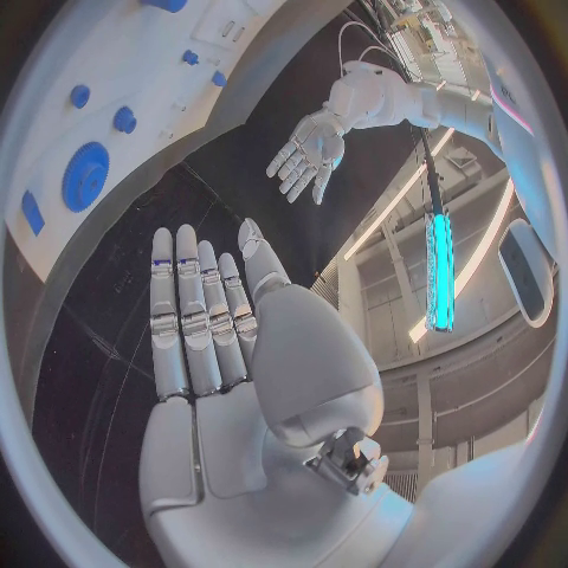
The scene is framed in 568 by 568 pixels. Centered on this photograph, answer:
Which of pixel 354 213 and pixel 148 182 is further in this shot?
pixel 354 213

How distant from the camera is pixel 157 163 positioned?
0.218 metres

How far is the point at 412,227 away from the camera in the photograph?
2304 millimetres

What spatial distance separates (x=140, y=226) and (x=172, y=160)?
1.505ft

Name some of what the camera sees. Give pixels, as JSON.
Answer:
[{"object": "board", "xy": [165, 99]}, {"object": "disc", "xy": [85, 178]}]

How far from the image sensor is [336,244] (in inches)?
50.32

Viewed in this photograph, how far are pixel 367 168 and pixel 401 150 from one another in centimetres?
45.9

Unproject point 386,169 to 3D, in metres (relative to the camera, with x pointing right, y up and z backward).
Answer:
(0.913, 0.777, -1.044)

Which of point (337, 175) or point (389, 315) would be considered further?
point (389, 315)

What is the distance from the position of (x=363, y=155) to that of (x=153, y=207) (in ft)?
4.466

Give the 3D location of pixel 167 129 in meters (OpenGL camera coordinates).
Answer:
(-0.183, 0.203, -0.176)

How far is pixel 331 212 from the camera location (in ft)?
3.693

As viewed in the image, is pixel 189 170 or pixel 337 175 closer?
pixel 189 170

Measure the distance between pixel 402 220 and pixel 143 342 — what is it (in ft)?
12.230

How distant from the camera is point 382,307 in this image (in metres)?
2.580

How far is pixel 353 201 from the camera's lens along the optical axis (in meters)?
1.121

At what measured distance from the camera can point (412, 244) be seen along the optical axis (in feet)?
7.536

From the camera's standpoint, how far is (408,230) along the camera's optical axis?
7.698 ft
